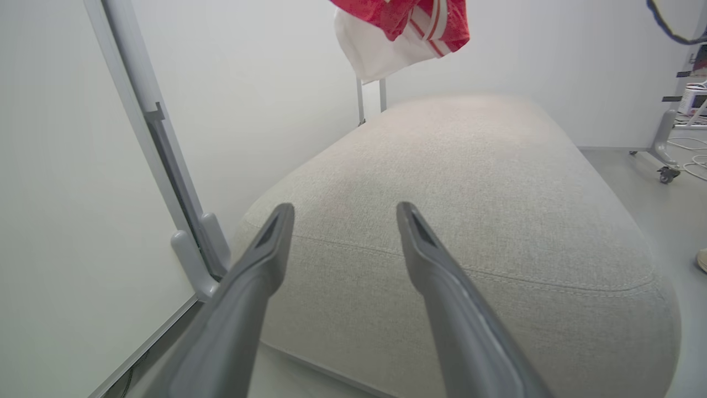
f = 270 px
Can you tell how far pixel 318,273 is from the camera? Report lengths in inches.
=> about 13.1 inches
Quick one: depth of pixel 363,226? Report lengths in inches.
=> about 13.1 inches
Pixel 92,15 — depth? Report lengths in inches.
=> about 15.7 inches
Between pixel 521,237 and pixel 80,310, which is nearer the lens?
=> pixel 521,237
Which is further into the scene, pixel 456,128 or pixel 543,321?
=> pixel 456,128
